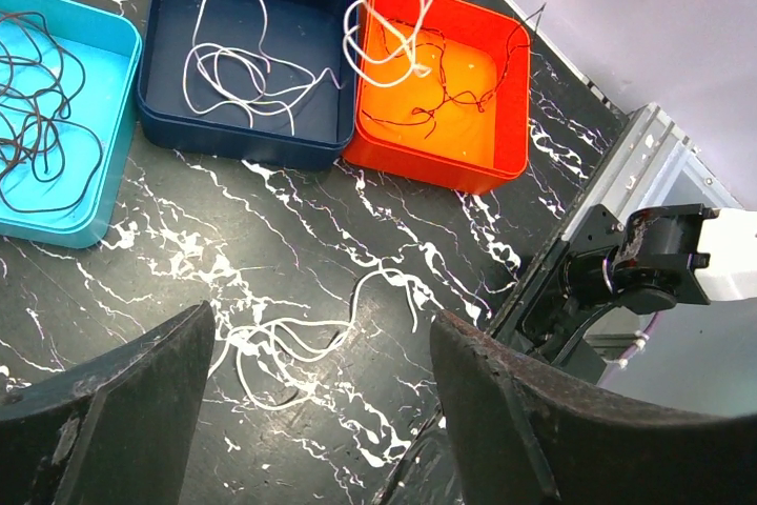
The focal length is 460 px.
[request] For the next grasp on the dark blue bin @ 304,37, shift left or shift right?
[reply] left
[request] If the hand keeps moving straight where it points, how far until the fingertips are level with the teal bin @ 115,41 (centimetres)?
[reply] about 31.3 centimetres
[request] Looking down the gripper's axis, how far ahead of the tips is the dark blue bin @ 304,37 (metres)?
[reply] about 0.396 metres
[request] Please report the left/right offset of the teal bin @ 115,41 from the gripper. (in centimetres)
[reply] left 18.1 centimetres
